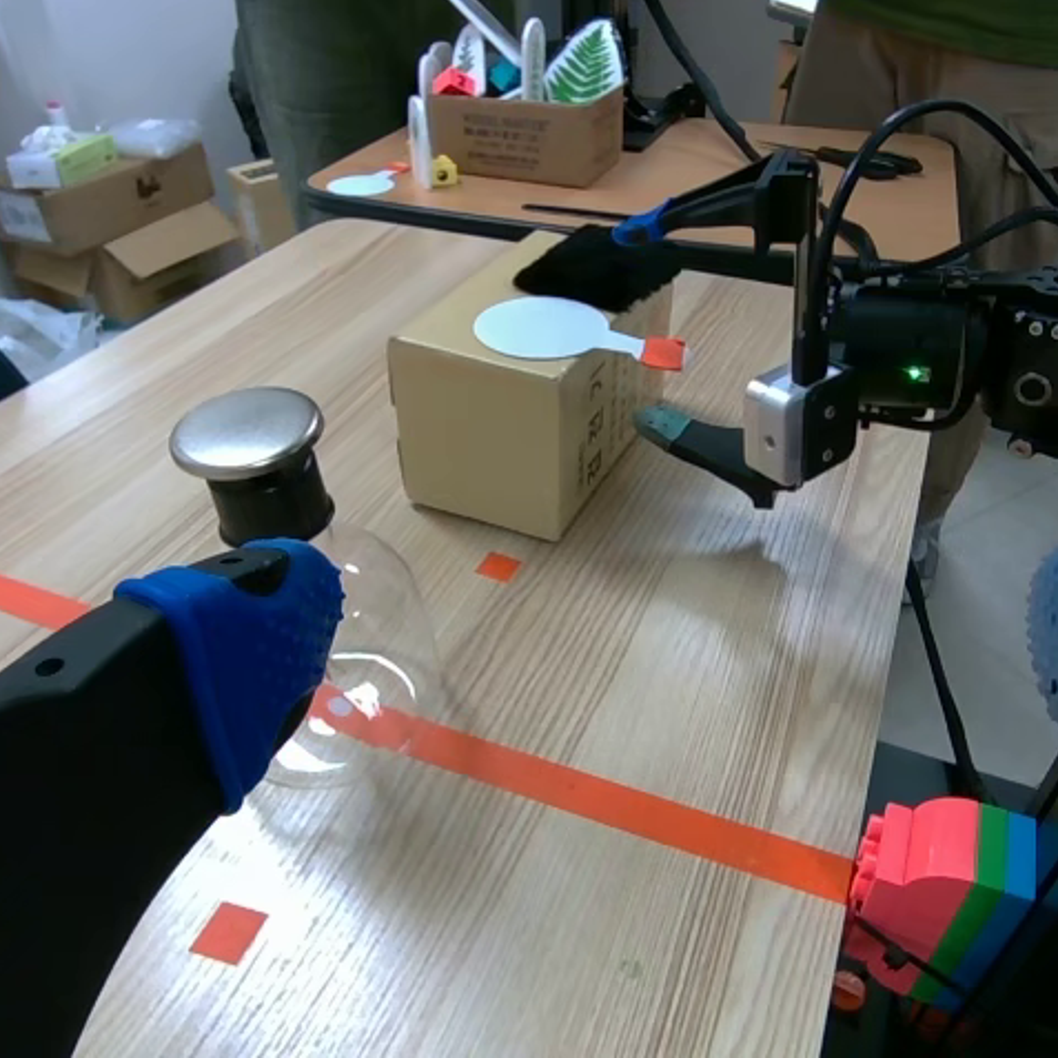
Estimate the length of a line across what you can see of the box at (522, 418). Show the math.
Real span ≈ 13.2 cm
Opposite edges: (437, 305), (584, 500)
Span in pixels = √((584 - 437)² + (500 - 305)²) = 244 px
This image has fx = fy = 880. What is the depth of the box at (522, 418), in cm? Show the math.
Distance from the camera = focal length × real span / span in pixels = 880 × 13.2 / 244 = 47.6 cm
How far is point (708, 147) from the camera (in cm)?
106.0
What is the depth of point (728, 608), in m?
0.448
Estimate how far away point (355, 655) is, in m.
0.335
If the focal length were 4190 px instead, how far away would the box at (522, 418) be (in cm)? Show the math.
Distance from the camera = focal length × real span / span in pixels = 4190 × 13.2 / 244 = 226.7 cm
